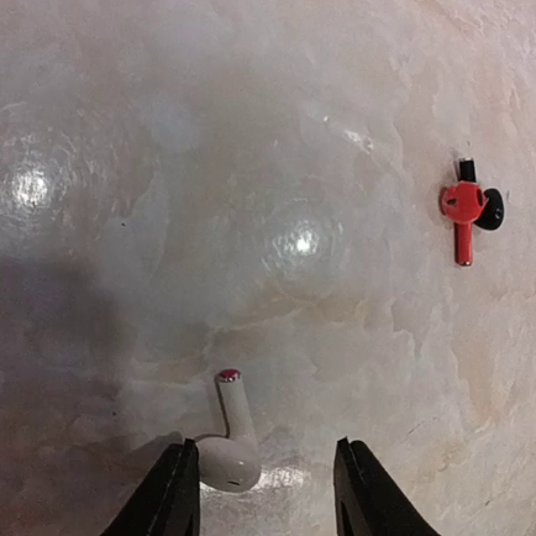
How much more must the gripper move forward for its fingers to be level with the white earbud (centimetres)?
0.5 cm
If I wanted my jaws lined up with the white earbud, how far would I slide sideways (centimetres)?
0.9 cm left
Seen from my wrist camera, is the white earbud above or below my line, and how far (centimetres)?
1.0 cm down
